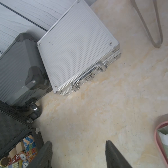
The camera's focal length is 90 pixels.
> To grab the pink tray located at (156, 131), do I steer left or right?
right
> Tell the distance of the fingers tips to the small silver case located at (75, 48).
23.3 cm
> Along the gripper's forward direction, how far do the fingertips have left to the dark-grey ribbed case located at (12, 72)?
23.7 cm
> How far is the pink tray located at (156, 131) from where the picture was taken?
19.7 cm
